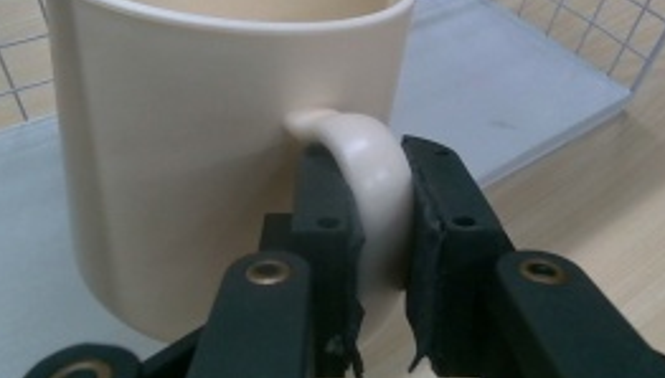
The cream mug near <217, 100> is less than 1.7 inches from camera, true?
no

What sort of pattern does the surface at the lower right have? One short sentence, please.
It has a light wood-grain pattern.

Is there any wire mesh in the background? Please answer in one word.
Yes

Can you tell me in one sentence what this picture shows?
A black robotic gripper has its jaws on either side of the handle of a cream-coloured mug, with a pale flat board, a light wood-look surface and some wire mesh behind.

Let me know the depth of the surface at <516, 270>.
2.9 inches

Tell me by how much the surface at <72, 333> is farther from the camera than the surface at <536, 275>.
5.3 inches

